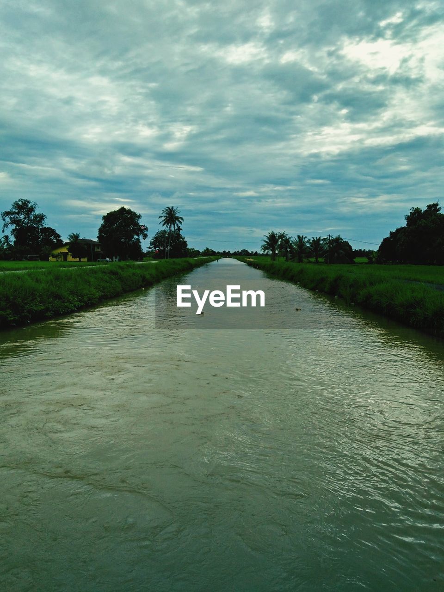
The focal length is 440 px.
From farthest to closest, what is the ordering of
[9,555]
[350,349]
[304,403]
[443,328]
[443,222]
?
[443,222] → [443,328] → [350,349] → [304,403] → [9,555]

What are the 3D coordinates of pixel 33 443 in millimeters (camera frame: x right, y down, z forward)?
(-1658, 1297, 3869)

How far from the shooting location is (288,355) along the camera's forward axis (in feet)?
24.4

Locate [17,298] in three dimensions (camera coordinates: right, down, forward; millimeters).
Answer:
(-5070, 63, 10945)

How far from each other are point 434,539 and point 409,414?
7.30 ft

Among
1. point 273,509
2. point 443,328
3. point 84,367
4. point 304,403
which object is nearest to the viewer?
point 273,509

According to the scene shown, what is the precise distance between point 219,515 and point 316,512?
636mm

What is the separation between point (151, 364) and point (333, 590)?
15.8 feet

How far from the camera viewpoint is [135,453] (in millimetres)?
3684

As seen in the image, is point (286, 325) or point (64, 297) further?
point (64, 297)

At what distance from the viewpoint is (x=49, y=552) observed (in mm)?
2469

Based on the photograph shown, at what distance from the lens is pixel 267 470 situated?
3.41 metres

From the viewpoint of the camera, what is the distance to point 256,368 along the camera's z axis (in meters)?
6.52

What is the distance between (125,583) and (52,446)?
1.86 meters

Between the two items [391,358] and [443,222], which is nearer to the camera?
[391,358]

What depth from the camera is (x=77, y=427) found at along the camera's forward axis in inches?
167

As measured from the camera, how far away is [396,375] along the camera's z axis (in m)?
6.37

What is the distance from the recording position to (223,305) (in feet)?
50.4

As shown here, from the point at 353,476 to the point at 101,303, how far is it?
1358cm

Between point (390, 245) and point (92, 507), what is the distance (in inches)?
2393

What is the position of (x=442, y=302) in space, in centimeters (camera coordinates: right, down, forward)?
(521, 15, 1043)

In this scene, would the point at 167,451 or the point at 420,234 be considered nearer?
the point at 167,451

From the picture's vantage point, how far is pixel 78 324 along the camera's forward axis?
10773 mm
